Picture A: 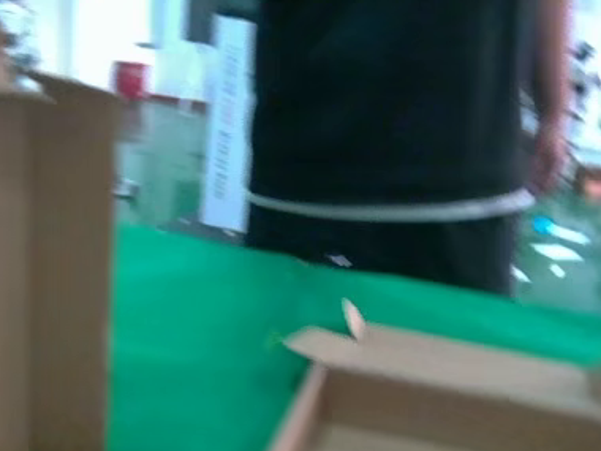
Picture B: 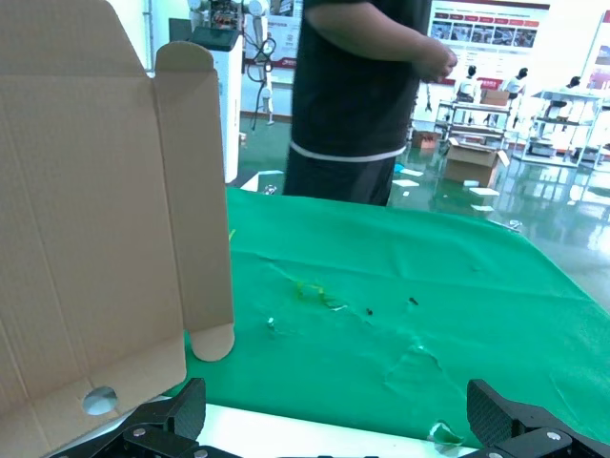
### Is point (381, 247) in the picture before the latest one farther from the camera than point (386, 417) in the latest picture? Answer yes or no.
yes

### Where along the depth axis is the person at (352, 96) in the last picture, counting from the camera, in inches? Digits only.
34.1

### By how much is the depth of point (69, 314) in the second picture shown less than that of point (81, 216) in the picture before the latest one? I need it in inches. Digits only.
2.6

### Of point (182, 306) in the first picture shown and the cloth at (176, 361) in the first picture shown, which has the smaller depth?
cloth at (176, 361) in the first picture shown

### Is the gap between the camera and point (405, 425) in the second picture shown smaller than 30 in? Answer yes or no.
yes

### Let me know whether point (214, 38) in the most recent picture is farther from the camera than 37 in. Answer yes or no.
yes

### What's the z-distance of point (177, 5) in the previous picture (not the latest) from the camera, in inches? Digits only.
314.8

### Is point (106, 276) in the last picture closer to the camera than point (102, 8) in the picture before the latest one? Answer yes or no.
yes

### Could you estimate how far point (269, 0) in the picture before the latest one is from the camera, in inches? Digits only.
36.7

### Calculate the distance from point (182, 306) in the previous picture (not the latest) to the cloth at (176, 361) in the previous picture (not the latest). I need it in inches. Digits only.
4.8

